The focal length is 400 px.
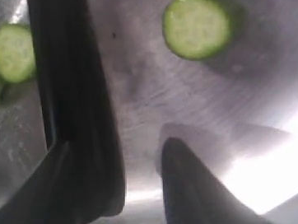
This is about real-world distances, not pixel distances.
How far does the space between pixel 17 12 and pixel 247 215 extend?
11.6 centimetres

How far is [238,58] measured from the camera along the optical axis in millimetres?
148

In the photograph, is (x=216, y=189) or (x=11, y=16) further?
(x=11, y=16)

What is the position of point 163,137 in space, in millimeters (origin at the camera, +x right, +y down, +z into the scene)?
(6, 10, 161)

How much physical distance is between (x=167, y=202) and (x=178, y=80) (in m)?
0.06

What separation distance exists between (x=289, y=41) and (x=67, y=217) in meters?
0.09

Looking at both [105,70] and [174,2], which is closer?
[174,2]

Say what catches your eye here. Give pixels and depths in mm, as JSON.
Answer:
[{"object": "handle", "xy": [66, 67], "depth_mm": 135}]

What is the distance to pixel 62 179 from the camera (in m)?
0.10

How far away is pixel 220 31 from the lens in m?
0.12

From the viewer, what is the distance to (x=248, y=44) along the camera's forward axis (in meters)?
0.15

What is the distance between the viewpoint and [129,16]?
0.493 feet

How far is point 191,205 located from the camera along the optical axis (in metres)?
0.09

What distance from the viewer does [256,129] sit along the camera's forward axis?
153 millimetres

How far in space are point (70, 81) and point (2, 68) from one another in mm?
33

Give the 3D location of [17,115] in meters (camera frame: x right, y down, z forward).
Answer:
(-0.055, 0.002, 0.166)

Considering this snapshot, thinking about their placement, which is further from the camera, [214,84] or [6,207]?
[214,84]

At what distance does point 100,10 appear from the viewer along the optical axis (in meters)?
0.15
